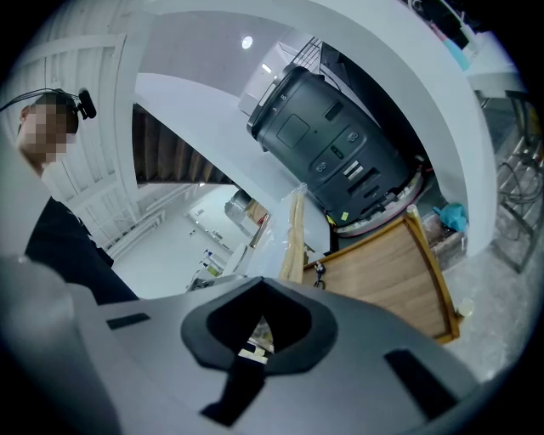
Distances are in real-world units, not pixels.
Euclidean distance pixel column 344, row 185 to pixel column 339, row 259: 46 centimetres
Euclidean distance pixel column 205, row 244 to pixel column 195, row 283: 274 centimetres
Euclidean distance pixel column 160, row 149 to pixel column 246, row 142: 143 centimetres
pixel column 339, row 259 depth estimate: 37 centimetres
distant one of pixel column 195, row 283, pixel column 160, row 149: Pixel column 160, row 149
closer to camera (pixel column 205, row 244 vs pixel column 210, row 263): Pixel column 210, row 263
pixel column 246, row 142 camera depth: 102 centimetres
